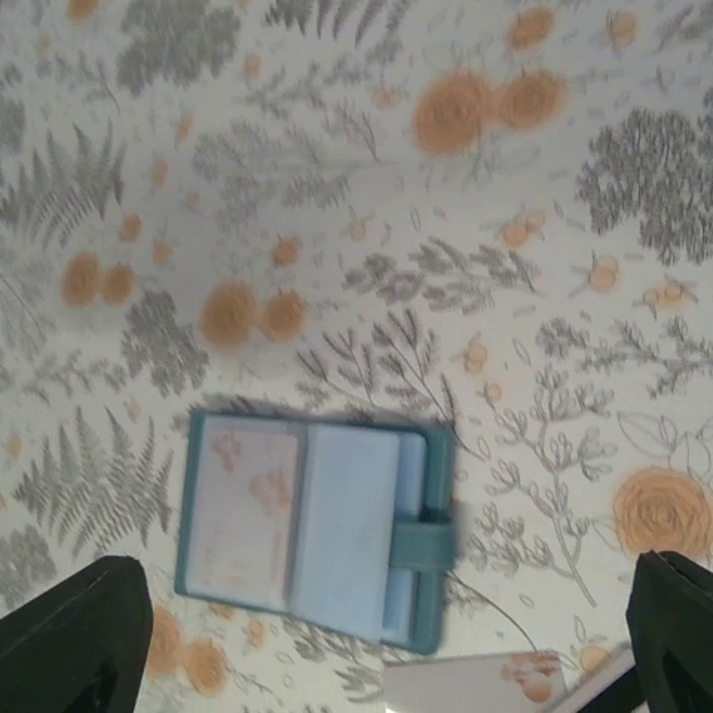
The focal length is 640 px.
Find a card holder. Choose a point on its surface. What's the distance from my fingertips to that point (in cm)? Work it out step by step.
Where the fingertips would meet: at (395, 589), depth ≈ 9.5 cm
Card holder: at (317, 531), depth ≈ 31.6 cm
Ahead = object depth - fingertip depth = 31.6 - 9.5 = 22.1 cm
Right of the fingertips ≈ -3.5 cm
Down from the fingertips ≈ 5.0 cm
Straight-line distance = √(ahead² + right² + down²) = √(22.1² + (-3.5)² + 5.0²) = 22.9 cm
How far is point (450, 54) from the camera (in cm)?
33.8
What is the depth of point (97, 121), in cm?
47.5
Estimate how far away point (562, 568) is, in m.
0.27
